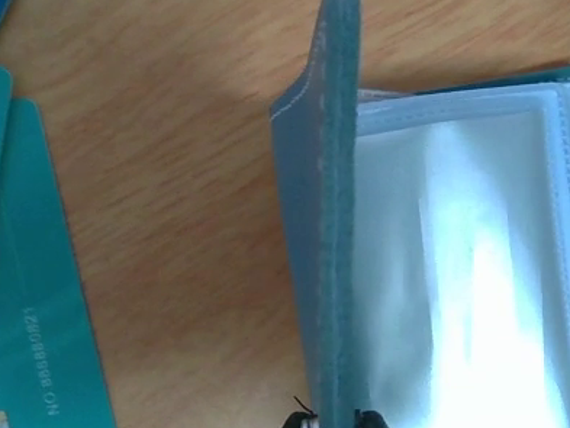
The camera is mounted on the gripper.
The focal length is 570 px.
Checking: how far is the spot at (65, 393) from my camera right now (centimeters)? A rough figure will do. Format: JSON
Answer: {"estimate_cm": 14}
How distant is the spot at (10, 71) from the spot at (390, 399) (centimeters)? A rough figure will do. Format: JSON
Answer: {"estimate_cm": 11}
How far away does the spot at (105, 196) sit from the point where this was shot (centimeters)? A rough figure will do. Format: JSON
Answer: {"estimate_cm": 14}
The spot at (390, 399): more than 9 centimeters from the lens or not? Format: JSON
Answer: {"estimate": true}
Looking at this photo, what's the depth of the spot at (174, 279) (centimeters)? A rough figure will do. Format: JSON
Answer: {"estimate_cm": 14}
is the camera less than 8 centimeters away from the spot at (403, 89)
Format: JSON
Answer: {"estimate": false}
